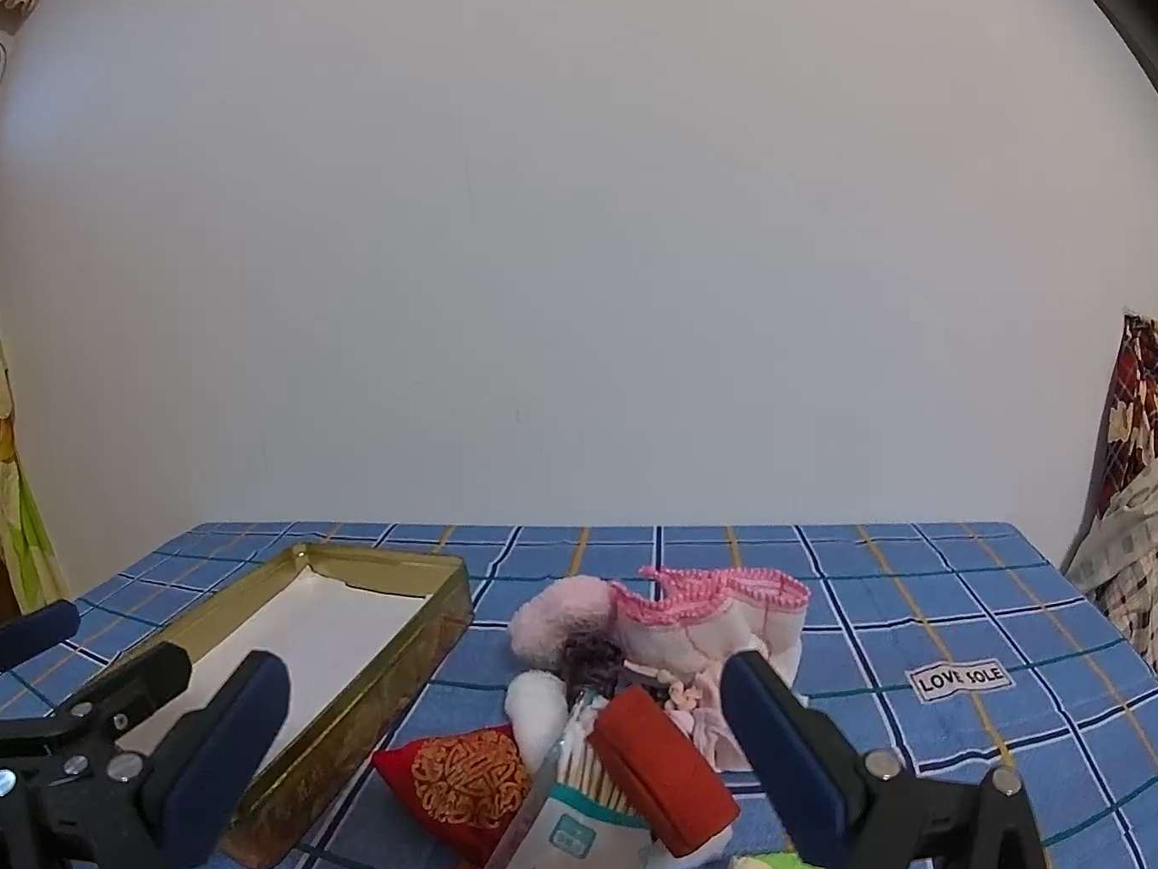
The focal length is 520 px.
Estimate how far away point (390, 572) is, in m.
0.462
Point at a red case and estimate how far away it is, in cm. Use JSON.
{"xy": [661, 775], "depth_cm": 18.0}
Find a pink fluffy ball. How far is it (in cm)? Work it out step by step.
Location: (560, 619)
Edge pixels: (513, 653), (612, 587)
Size in the image = √((612 - 513)² + (653 - 587)²) = 119 px
Actual size ≈ 7.4 cm
Distance = focal length × actual size / size in the image = 520 × 7.4 / 119 = 32.3 cm
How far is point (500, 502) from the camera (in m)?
0.602
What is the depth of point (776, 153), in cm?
37.4
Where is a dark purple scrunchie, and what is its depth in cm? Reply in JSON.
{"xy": [590, 661], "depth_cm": 28.5}
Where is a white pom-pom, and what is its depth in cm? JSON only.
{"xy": [531, 711], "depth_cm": 27.3}
